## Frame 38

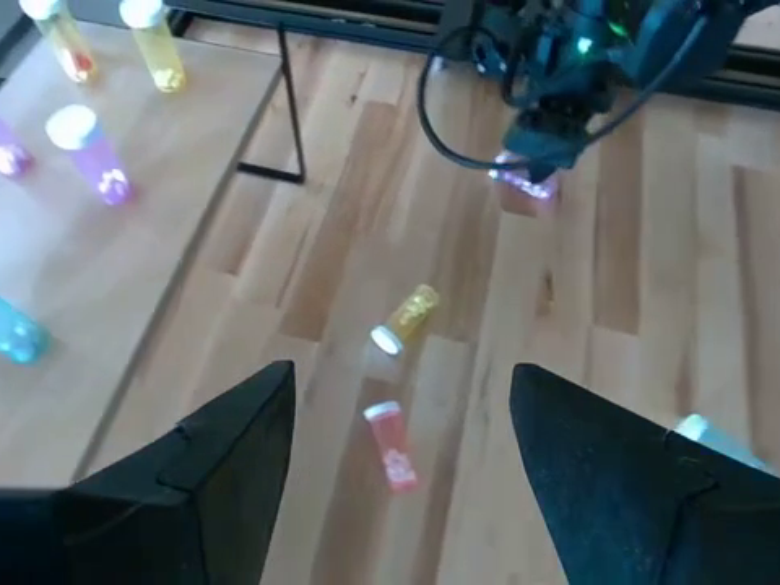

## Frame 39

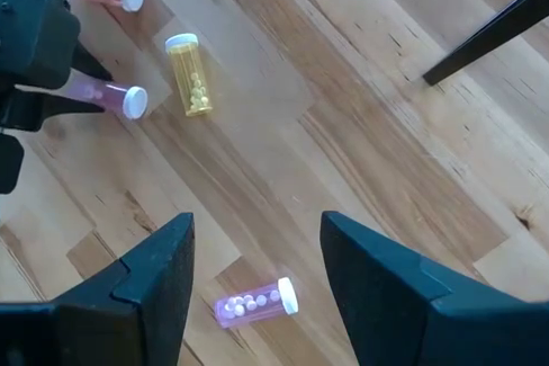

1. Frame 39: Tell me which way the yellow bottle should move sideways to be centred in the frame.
Right
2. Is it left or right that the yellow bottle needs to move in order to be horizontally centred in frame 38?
Right
